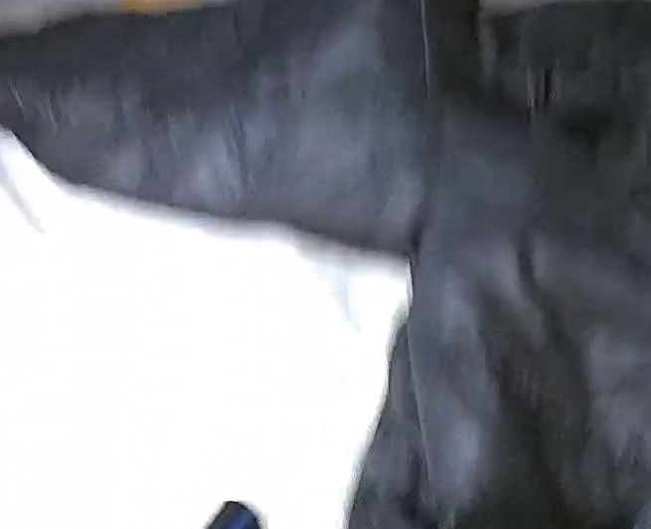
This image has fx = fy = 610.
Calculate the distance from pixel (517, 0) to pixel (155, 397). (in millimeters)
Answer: ~298mm
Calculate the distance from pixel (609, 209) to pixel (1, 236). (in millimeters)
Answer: ~228mm
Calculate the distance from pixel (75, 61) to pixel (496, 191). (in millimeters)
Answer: ~257mm
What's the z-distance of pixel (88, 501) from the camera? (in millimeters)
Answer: ~156mm
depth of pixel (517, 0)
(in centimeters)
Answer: ~33.1cm
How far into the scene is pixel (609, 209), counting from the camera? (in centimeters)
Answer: ~12.7cm
